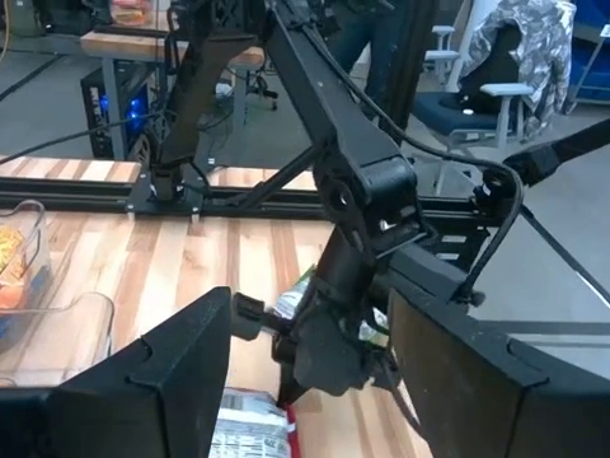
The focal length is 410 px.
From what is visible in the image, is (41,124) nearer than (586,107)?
Yes

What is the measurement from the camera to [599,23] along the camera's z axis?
428.3 cm

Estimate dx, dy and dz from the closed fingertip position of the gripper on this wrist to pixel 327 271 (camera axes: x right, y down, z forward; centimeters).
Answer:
(1.5, 1.6, 24.3)

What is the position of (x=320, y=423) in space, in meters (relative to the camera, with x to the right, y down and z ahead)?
(0.016, 0.204, 0.432)

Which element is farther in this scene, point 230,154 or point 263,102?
point 263,102

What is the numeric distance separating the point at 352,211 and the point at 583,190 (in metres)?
3.42

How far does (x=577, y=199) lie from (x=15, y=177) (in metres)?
3.31

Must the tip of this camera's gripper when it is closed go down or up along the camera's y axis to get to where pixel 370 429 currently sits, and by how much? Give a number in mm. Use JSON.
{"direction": "down", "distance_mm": 190}

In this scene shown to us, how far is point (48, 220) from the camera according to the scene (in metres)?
0.65

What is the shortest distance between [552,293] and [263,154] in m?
1.86

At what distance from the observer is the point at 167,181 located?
678 mm

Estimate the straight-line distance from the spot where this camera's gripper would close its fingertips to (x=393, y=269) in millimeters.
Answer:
229

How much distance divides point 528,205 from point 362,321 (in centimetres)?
283.1

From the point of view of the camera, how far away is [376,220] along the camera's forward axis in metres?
0.33

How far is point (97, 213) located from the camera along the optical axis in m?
0.69

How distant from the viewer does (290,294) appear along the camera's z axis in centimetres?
54.0

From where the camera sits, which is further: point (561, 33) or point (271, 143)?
point (271, 143)

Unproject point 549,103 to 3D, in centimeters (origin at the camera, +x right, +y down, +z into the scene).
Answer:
(126.5, -65.0, 221.0)

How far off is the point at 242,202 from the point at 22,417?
2.295 feet

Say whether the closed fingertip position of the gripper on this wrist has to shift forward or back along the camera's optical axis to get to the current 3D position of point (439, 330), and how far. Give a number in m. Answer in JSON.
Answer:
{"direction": "back", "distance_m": 0.028}

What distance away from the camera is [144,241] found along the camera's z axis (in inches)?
25.23

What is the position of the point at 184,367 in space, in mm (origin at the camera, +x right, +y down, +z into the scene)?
(-19, 22, 65)

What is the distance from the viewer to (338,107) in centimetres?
34.3

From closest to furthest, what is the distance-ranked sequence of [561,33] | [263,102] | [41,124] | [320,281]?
[320,281], [561,33], [41,124], [263,102]

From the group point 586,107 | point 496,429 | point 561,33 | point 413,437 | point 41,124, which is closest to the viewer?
point 496,429

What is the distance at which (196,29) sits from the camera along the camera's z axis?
0.41 meters

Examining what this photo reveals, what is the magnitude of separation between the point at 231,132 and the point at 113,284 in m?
2.53
